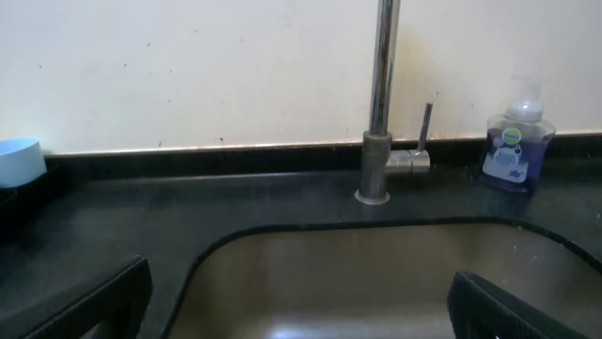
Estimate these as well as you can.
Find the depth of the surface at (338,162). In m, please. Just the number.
0.479
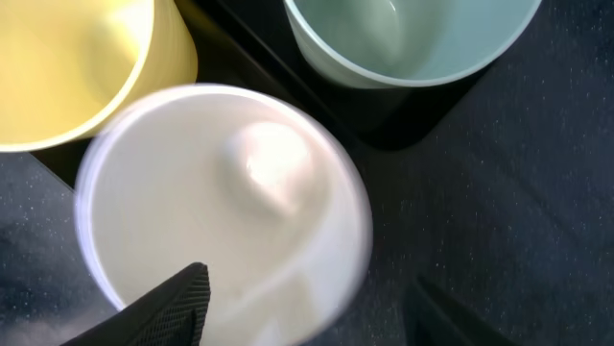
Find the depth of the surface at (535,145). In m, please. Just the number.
0.172
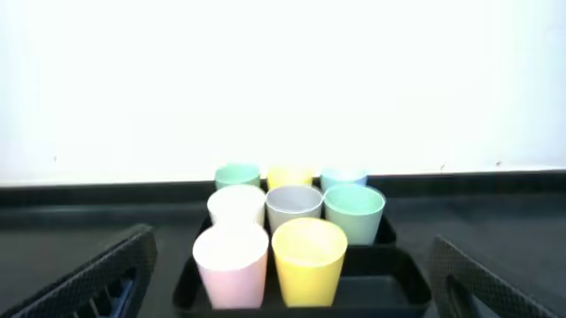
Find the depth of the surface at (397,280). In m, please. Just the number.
0.338
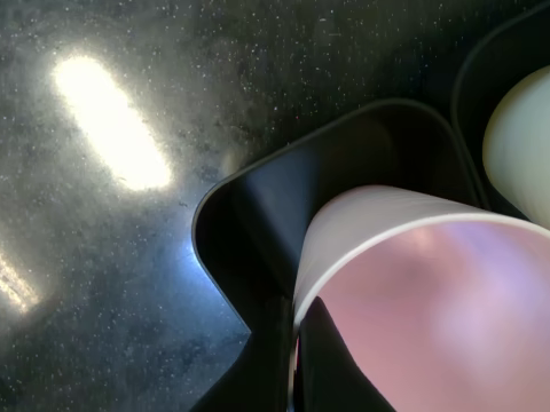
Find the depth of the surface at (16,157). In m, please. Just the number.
0.151
